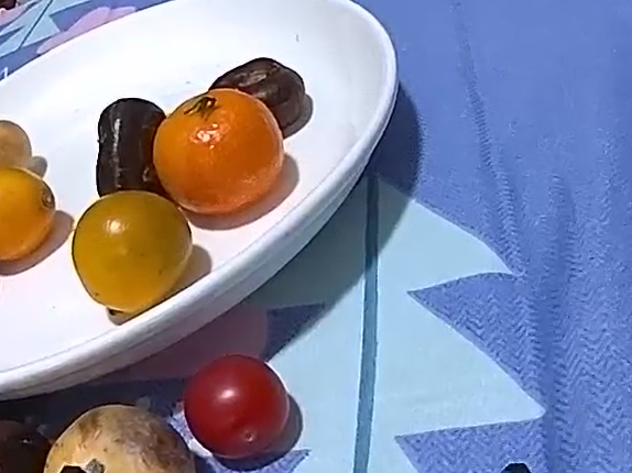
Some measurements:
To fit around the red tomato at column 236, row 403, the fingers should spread 26 mm.
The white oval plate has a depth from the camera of 227 mm.
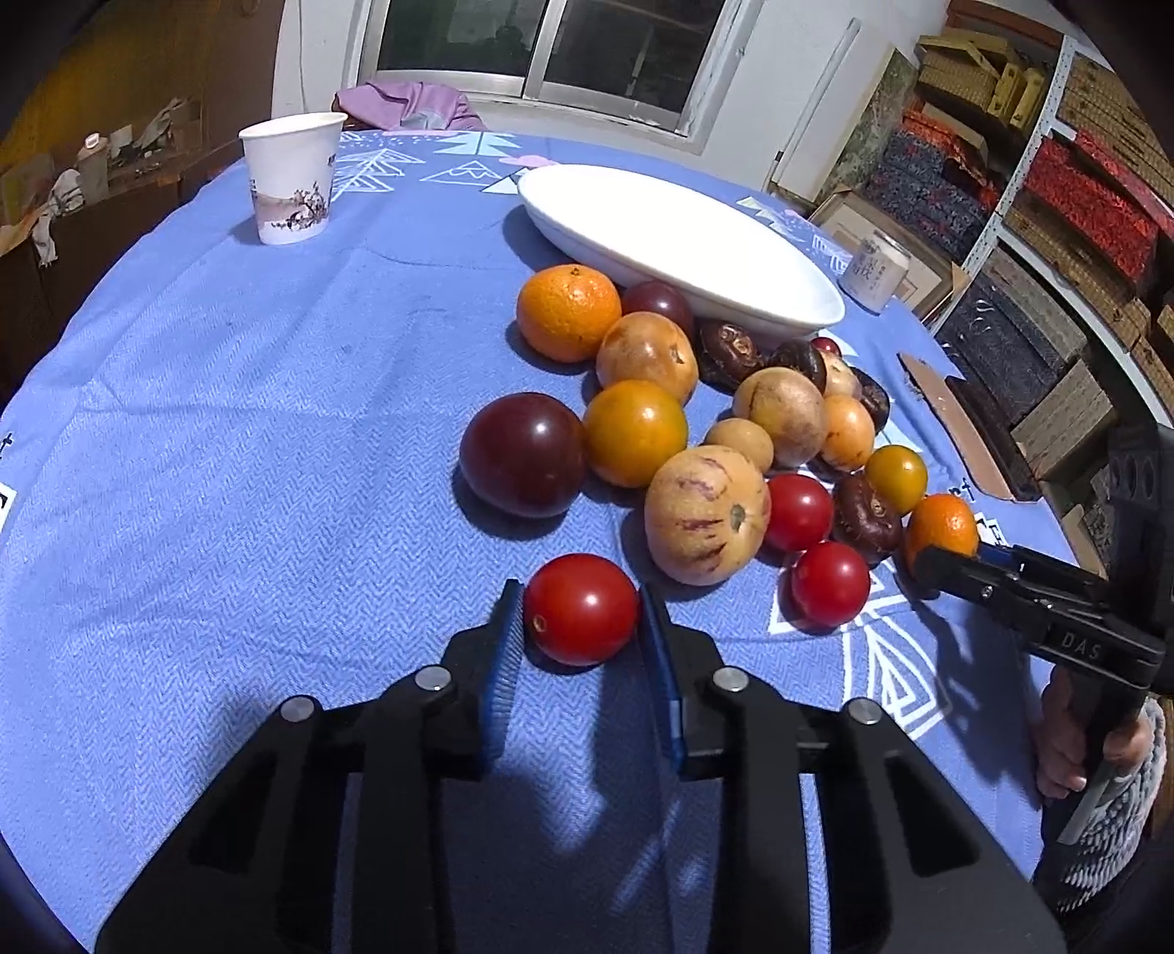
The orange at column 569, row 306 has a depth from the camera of 176 mm.
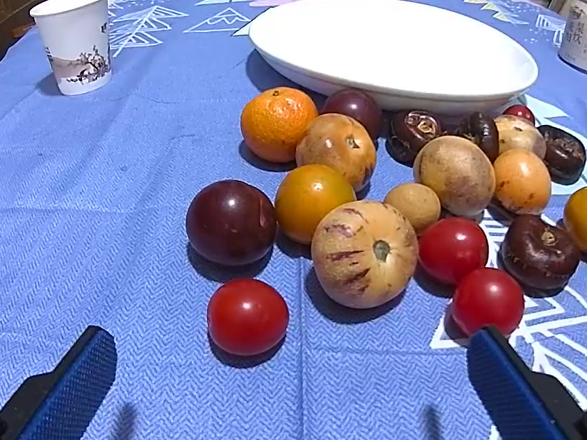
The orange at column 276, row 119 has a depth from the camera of 237 mm.
